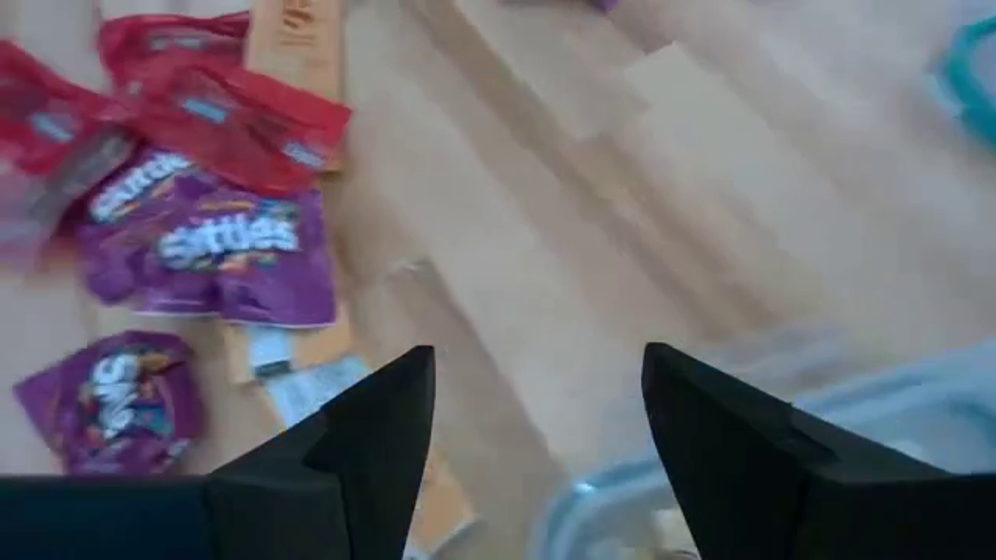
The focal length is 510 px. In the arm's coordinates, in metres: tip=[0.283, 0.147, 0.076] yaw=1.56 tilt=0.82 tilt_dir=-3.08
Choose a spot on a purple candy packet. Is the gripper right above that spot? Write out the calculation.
Purple candy packet: pixel (112, 403)
Spot straight below the gripper: (541, 436)
Gap right in the picture: about -0.151 m
Gap up in the picture: about 0.006 m
Picture right, in the arm's axes = (cos(yaw), sin(yaw)) = (cos(1.56), sin(1.56)) = (0.011, 1.000)
Picture up, in the arm's axes = (-sin(yaw), cos(yaw)) = (-1.000, 0.011)
Move = gap right * picture right + gap up * picture up = -0.151 * (0.011, 1.000) + 0.006 * (-1.000, 0.011) = (-0.008, -0.151) m
New position = tip + move = (0.283, 0.147) + (-0.008, -0.151) = (0.275, -0.004) m
Distance to move = sqrt((-0.008)^2 + (-0.151)^2) = 0.151 m
Lined up (within 0.02 m)? 0.151 >= 0.02, so no
